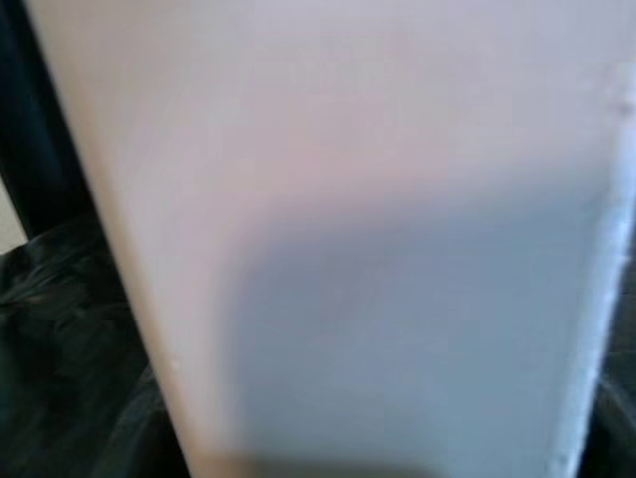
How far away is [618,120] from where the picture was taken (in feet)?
0.16

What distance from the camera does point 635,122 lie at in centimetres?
4.9

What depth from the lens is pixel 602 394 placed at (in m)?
0.06

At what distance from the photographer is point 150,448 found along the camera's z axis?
0.06 metres

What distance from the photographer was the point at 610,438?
2.33 inches

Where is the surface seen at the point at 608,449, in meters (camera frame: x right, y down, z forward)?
(0.042, 0.031, 0.059)

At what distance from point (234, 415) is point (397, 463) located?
0.03 m

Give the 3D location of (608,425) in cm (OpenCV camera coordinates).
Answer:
(4.2, 2.7, 5.9)

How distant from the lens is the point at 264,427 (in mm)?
59

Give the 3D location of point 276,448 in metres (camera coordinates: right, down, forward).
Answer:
(-0.006, 0.031, 0.060)

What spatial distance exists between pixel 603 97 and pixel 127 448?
0.08 m

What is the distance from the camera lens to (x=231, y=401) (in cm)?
5.9

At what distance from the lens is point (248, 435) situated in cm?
6.0

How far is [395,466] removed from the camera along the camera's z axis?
0.06 m
